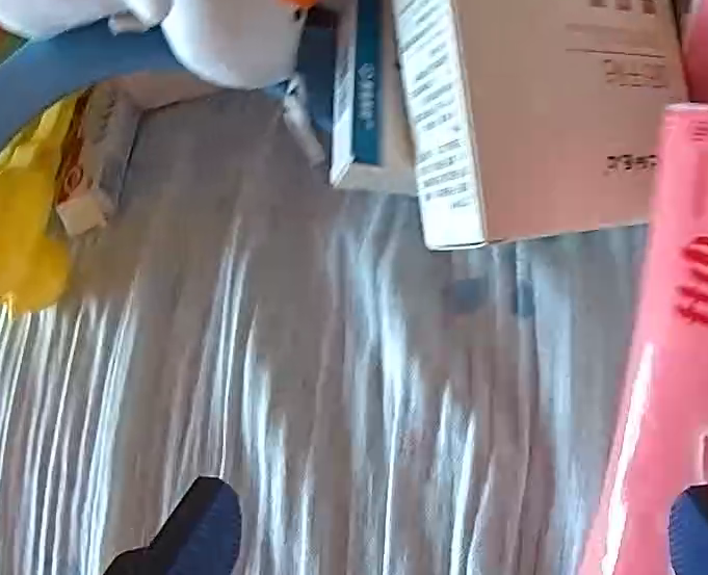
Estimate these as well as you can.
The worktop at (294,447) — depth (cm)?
19.8 centimetres.

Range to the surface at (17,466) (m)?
0.238 metres.

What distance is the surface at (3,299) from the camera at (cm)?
23.0 centimetres.

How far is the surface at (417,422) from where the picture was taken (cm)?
18.8 centimetres.

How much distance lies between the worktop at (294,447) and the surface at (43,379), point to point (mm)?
126 millimetres.

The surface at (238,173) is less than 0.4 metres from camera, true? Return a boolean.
True

